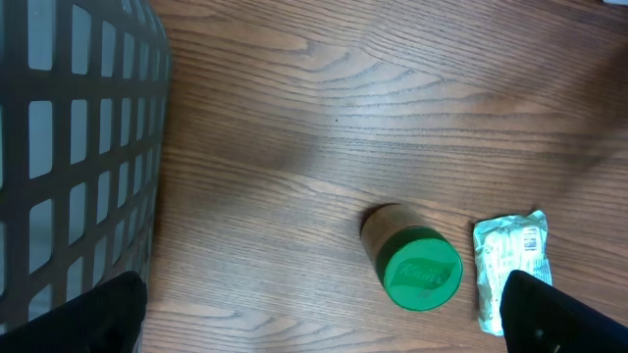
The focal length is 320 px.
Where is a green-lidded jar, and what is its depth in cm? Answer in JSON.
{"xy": [415, 258], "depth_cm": 24.8}
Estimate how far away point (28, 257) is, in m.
0.109
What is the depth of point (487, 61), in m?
0.298
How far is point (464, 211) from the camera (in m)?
0.334
